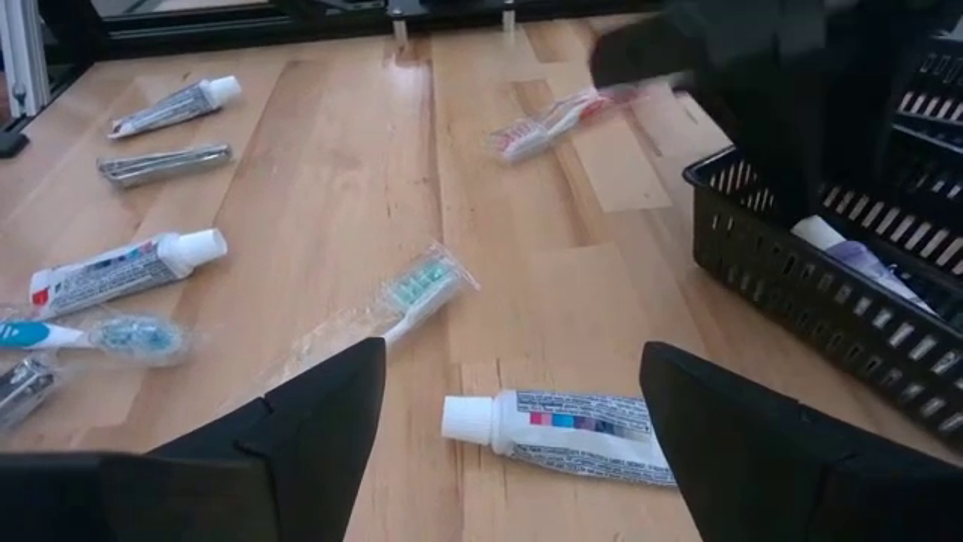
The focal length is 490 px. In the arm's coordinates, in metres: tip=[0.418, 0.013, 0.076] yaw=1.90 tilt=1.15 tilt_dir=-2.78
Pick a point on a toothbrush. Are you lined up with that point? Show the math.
Toothbrush: at (437, 279)
Where the gripper would land if it went straight down: (522, 508)
Gap right in the picture ≈ -0.034 m
Gap up in the picture ≈ 0.098 m
Picture right, in the arm's axes = (cos(yaw), sin(yaw)) = (cos(1.90), sin(1.90)) = (-0.323, 0.946)
Picture up, in the arm's axes = (-sin(yaw), cos(yaw)) = (-0.946, -0.323)
Move = gap right * picture right + gap up * picture up = -0.034 * (-0.323, 0.946) + 0.098 * (-0.946, -0.323) = (-0.082, -0.064) m
Target = tip + move = (0.418, 0.013) + (-0.082, -0.064) = (0.336, -0.051) m
Length of the move = sqrt((-0.082)^2 + (-0.064)^2) = 0.104 m
Lined up (within 0.02 m)? 0.104 >= 0.02, so no
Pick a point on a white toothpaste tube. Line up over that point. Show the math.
White toothpaste tube: at (580, 434)
Where the gripper would land if it went straight down: (522, 508)
Gap right in the picture ≈ 0.021 m
Gap up in the picture ≈ 0.019 m
Picture right, in the arm's axes = (cos(yaw), sin(yaw)) = (cos(1.90), sin(1.90)) = (-0.323, 0.946)
Picture up, in the arm's axes = (-sin(yaw), cos(yaw)) = (-0.946, -0.323)
Move = gap right * picture right + gap up * picture up = 0.021 * (-0.323, 0.946) + 0.019 * (-0.946, -0.323) = (-0.025, 0.014) m
Target = tip + move = (0.418, 0.013) + (-0.025, 0.014) = (0.393, 0.027) m
Length of the move = sqrt((-0.025)^2 + 0.014^2) = 0.029 m
Already lined up (within 0.02 m)? 0.029 >= 0.02, so no
